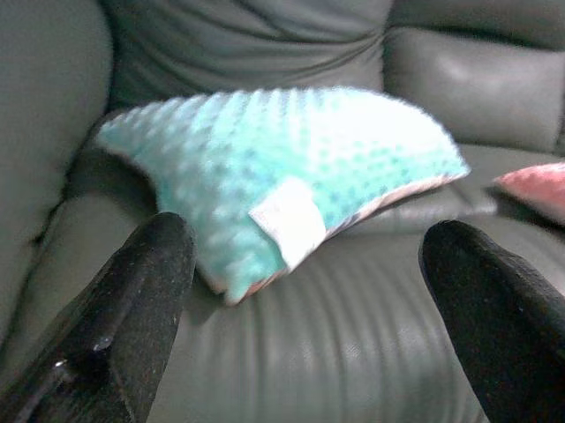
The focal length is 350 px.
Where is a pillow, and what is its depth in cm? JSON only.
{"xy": [271, 171], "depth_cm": 28.4}
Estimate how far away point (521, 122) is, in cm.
87.4
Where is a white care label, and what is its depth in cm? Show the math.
Position in the image: (289, 215)
Edges: (272, 191), (314, 248)
Size in the image = √((314 − 272)² + (248 − 191)²) = 71 px
Real size ≈ 5.5 cm
Distance from the camera = focal length × real size ÷ size in the image = 350 × 5.5 ÷ 71 = 27.1 cm
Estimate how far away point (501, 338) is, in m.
0.067
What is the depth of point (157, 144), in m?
0.303
